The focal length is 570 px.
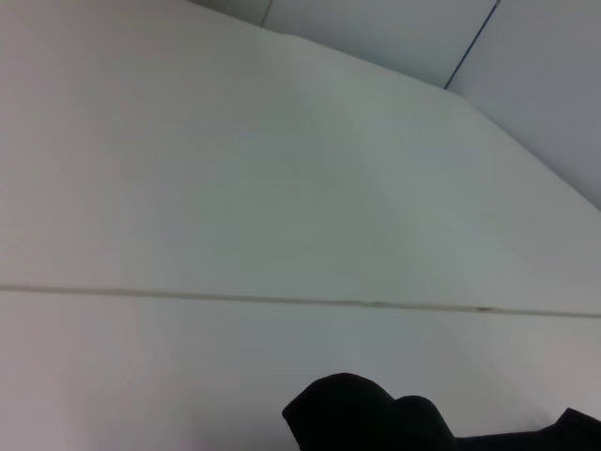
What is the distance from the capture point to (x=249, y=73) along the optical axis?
2.126 feet

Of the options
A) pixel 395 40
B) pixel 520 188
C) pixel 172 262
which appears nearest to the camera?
pixel 172 262

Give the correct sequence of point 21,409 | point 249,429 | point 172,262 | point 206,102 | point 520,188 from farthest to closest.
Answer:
point 520,188
point 206,102
point 172,262
point 249,429
point 21,409

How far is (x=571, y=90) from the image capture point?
92.2 centimetres

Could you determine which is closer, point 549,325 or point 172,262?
point 172,262

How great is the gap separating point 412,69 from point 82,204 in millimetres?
852

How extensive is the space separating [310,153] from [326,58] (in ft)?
1.186

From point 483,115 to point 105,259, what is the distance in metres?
0.871

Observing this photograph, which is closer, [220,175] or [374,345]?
[374,345]

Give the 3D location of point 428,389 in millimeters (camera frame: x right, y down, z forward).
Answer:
(79, 94, 337)

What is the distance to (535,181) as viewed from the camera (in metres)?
0.822

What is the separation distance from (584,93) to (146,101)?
72.7 centimetres

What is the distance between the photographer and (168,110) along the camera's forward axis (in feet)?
1.583

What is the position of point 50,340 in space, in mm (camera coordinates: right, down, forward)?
(-105, 48, 249)

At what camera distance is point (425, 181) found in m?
0.624

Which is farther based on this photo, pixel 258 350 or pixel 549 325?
pixel 549 325

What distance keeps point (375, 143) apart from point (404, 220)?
163 mm

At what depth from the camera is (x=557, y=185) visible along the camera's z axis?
2.803 ft

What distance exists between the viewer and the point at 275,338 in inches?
12.34

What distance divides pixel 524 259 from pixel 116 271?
1.370 feet

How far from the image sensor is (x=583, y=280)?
23.42 inches

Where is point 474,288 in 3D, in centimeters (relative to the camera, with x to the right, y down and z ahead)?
(14.7, 4.9, 46.9)

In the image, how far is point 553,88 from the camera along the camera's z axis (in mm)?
944
